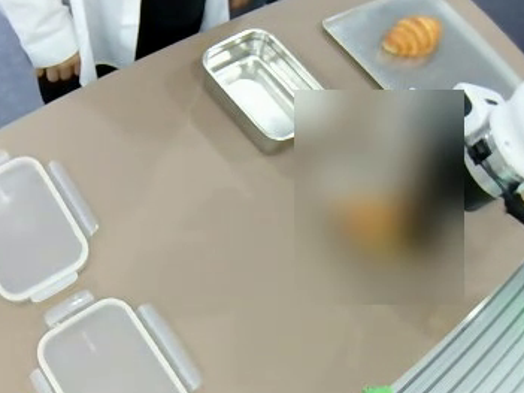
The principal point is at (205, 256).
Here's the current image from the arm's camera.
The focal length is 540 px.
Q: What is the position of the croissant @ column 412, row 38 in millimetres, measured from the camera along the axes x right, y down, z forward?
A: (358, -377, 840)
